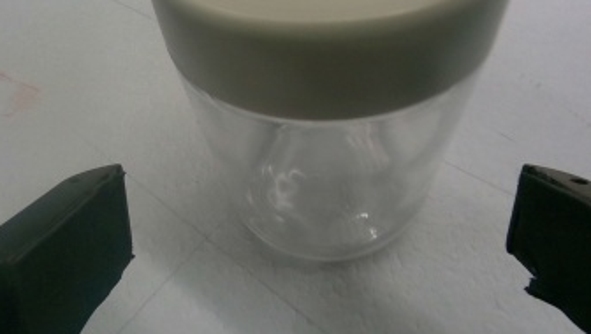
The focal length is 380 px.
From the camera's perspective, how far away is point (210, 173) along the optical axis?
18.4 cm

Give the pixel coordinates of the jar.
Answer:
(324, 173)

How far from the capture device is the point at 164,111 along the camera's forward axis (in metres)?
0.208

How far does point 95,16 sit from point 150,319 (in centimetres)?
21.9

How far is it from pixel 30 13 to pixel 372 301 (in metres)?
0.305

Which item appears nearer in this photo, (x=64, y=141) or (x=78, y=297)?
(x=78, y=297)

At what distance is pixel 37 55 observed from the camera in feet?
0.796

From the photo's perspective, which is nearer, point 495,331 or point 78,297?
point 78,297

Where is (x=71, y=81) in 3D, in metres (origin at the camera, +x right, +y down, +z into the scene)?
(-0.137, -0.052, 0.226)

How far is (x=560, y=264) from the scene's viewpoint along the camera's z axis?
3.16 inches

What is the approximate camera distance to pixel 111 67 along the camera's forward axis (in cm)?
23.1

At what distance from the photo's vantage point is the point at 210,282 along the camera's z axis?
0.510 feet

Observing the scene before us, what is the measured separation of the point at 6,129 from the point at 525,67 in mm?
290

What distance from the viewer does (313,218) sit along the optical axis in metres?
0.167

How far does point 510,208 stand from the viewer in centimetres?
16.6

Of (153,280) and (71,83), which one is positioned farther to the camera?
(71,83)

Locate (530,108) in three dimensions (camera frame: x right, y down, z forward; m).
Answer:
(0.118, -0.030, 0.195)
